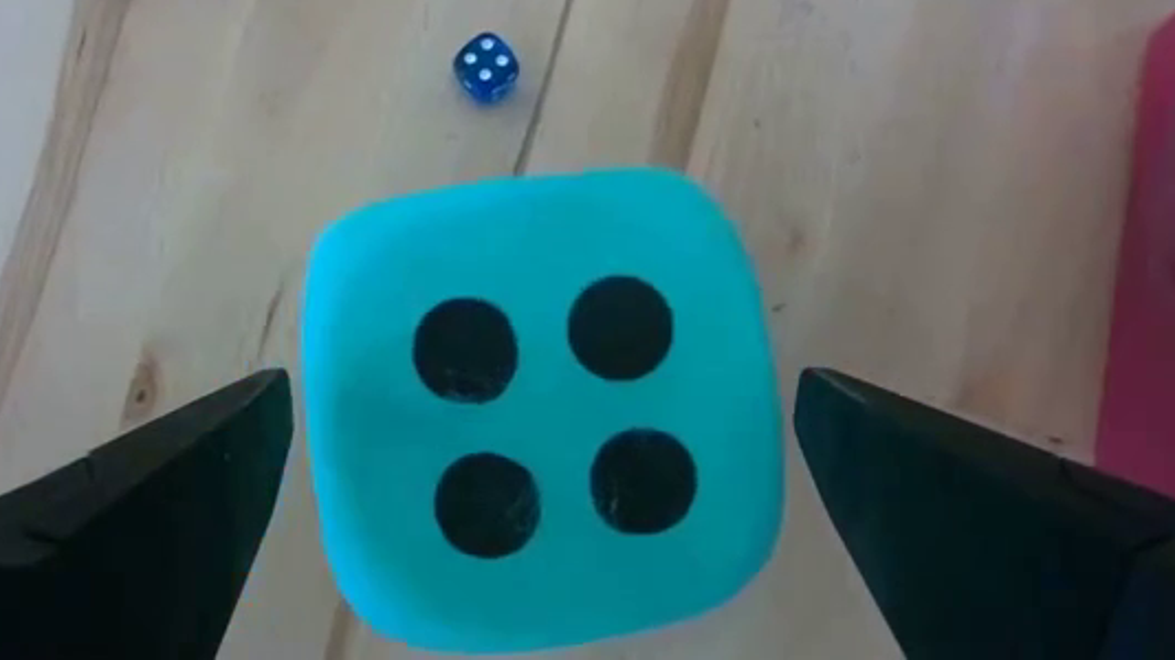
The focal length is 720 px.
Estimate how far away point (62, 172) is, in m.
0.197
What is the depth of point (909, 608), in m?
0.084
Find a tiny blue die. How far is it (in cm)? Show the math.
Pixel: (482, 67)
Edge pixels: (468, 41), (506, 98)
Apparent span = √((506 − 468)² + (98 − 41)²) = 69 px
Actual span ≈ 1.8 cm
Depth = focal length × actual span ÷ apparent span = 720 × 1.8 ÷ 69 = 18.8 cm
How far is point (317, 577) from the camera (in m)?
0.189
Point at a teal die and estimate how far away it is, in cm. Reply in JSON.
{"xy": [542, 408], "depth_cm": 10.9}
